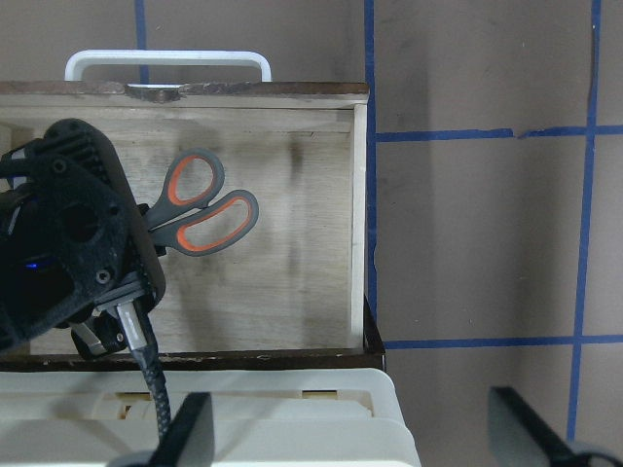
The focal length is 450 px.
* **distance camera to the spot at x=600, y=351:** 51.6 centimetres
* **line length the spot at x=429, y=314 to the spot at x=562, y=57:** 30.6 centimetres
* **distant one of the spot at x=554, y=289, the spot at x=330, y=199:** The spot at x=554, y=289
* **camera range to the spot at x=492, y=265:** 50.3 centimetres
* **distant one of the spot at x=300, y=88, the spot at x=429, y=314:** The spot at x=429, y=314
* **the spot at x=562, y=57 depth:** 46.8 centimetres
